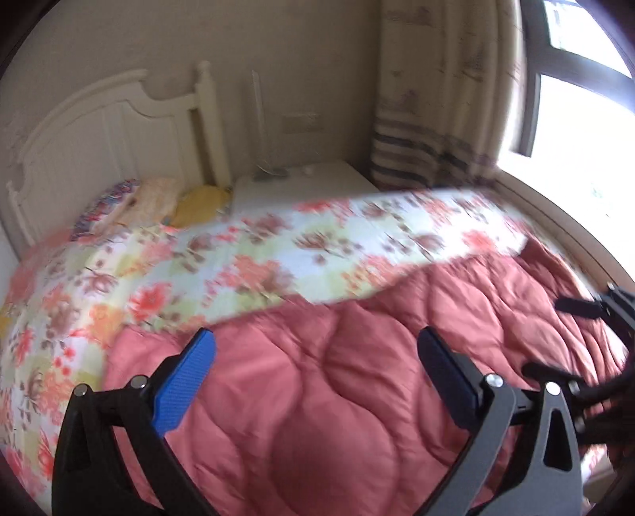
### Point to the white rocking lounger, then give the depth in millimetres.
I don't see the white rocking lounger anywhere in the frame.

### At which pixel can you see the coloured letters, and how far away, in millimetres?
I can't see the coloured letters here.

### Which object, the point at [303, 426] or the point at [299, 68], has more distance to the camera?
the point at [299, 68]

